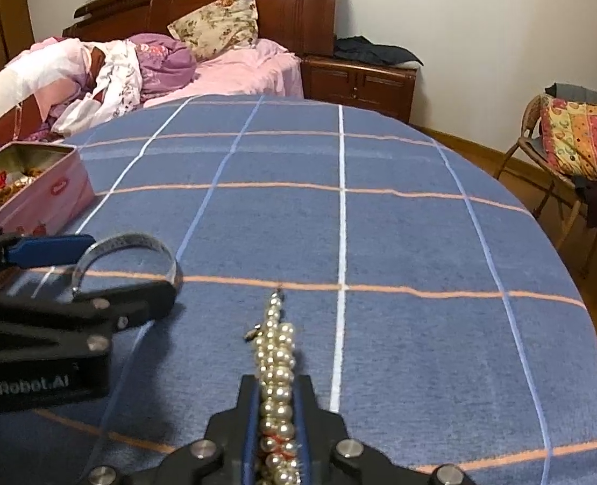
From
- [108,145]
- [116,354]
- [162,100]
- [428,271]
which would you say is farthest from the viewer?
[162,100]

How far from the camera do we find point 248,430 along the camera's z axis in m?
0.075

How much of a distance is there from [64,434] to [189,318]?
0.273 feet

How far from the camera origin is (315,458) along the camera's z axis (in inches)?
2.56

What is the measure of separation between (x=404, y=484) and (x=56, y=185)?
0.265 m

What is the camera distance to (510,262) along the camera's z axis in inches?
6.98

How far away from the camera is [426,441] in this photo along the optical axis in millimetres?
103

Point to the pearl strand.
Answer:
(276, 408)

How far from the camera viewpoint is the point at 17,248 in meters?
0.129

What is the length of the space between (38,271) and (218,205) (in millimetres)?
134

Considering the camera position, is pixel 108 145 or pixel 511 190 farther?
pixel 511 190

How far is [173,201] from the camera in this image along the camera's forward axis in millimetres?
224

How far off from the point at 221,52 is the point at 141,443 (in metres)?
1.633

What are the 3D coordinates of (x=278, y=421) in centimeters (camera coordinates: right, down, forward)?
(-0.6, 5.6, 9.4)

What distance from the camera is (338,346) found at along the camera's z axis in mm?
139

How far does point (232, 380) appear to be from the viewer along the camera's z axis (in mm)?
126

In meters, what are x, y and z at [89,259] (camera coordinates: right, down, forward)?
(-0.131, 0.006, 0.179)

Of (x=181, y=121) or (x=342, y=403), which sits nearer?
(x=342, y=403)
